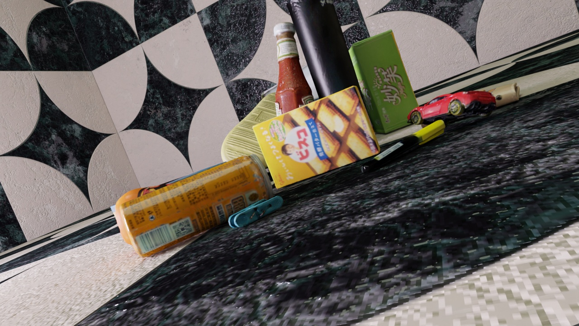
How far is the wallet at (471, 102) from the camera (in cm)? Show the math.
Endpoints: (408, 114), (519, 96)
Actual span ≈ 14.7 cm
Span in pixels = √((519 - 408)² + (114 - 96)²) = 112 px
Focal length ≈ 420 px
Distance from the camera = focal length × actual span / span in pixels = 420 × 14.7 / 112 = 55.1 cm
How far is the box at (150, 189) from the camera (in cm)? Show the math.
Endpoints: (129, 244), (222, 162)
Actual span ≈ 18.3 cm
Span in pixels = √((222 - 129)² + (244 - 162)²) = 124 px
Distance from the camera = focal length × actual span / span in pixels = 420 × 18.3 / 124 = 62.0 cm
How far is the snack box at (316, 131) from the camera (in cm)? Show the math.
Endpoints: (263, 158), (369, 118)
Actual span ≈ 14.1 cm
Span in pixels = √((369 - 263)² + (158 - 118)²) = 113 px
Distance from the camera = focal length × actual span / span in pixels = 420 × 14.1 / 113 = 52.4 cm
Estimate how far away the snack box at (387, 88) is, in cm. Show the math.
Endpoints: (367, 37), (399, 128)
Actual span ≈ 17.7 cm
Span in pixels = √((399 - 367)² + (128 - 37)²) = 96 px
Distance from the camera = focal length × actual span / span in pixels = 420 × 17.7 / 96 = 77.4 cm
